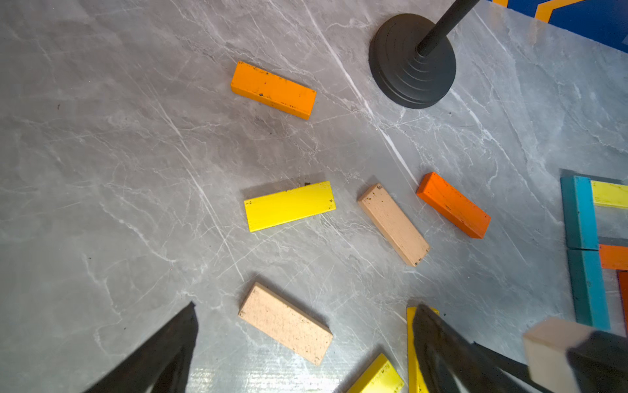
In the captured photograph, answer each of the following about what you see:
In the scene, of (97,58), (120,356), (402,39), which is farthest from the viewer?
(402,39)

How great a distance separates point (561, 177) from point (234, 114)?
0.446 metres

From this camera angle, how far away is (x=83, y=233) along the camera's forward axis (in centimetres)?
19.7

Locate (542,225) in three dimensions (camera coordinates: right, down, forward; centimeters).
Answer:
(31.3, 4.0, 29.1)

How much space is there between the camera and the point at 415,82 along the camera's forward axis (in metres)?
0.265

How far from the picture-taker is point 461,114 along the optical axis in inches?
11.46

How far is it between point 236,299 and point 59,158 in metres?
0.203

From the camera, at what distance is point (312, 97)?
24.0 centimetres

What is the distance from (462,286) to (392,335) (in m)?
0.101

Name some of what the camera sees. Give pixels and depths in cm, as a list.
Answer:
- tan block [285,323]: 20.4 cm

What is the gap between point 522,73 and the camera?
322mm

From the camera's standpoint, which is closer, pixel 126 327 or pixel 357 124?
pixel 126 327

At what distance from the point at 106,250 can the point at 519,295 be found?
45.4 centimetres

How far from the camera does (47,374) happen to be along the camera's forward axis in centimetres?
17.9

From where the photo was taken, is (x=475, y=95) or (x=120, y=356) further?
(x=475, y=95)

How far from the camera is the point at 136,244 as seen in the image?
203 mm

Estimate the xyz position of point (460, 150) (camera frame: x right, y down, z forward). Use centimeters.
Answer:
(19.7, -5.1, 28.3)

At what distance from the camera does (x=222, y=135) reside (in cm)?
23.1
